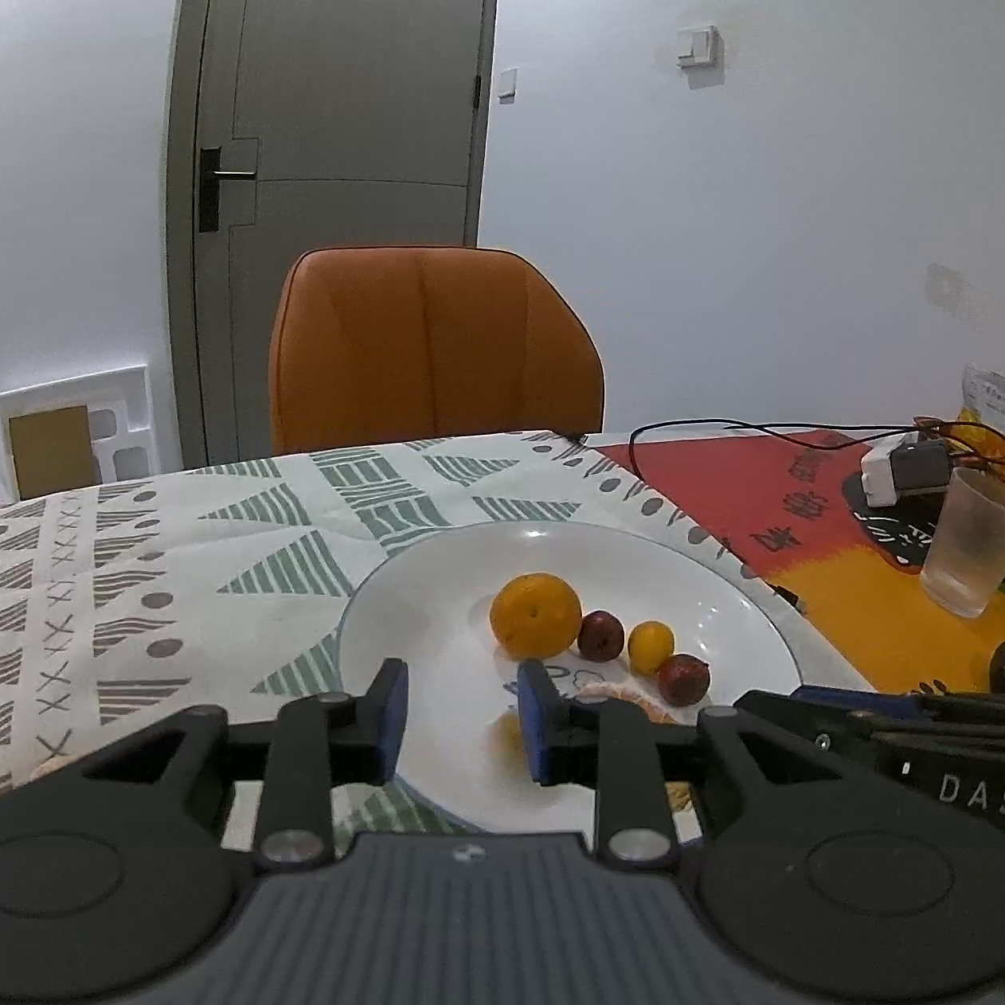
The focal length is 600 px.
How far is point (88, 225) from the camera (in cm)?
114.9
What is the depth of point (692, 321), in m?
1.008
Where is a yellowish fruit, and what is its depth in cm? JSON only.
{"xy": [536, 612], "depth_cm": 27.1}
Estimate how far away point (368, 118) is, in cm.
132.4
